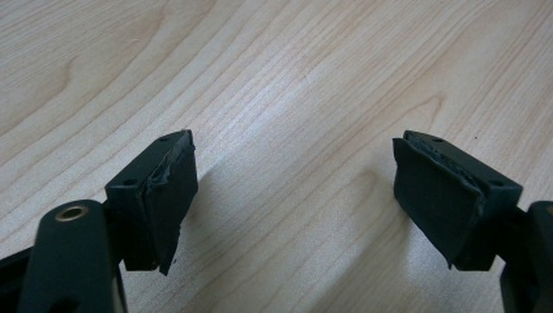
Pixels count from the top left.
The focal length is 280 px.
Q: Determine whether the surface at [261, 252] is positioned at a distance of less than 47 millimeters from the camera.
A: no
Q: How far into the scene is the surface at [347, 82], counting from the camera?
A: Somewhere near 124 millimeters.
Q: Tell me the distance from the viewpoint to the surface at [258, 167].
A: Roughly 107 millimeters from the viewpoint.
